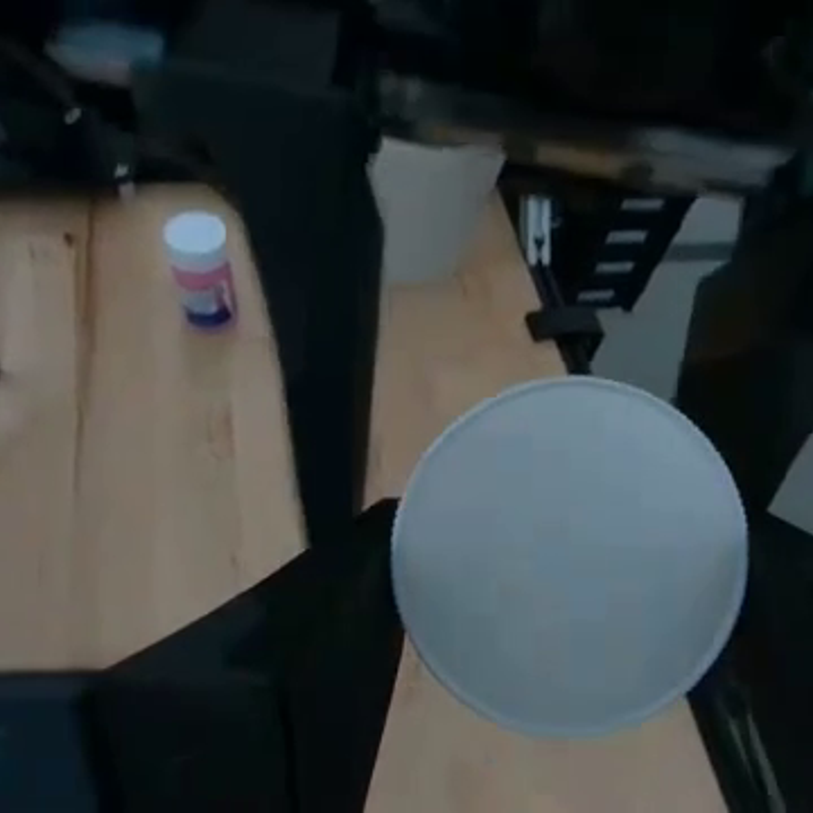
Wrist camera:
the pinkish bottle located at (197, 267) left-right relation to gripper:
Left.
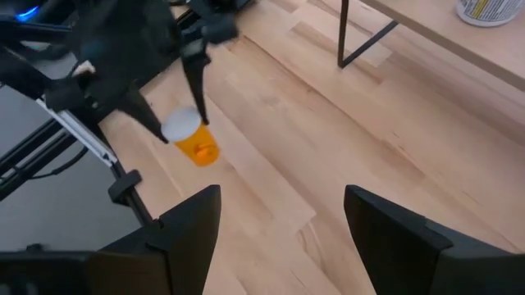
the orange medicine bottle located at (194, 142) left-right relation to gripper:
Left.
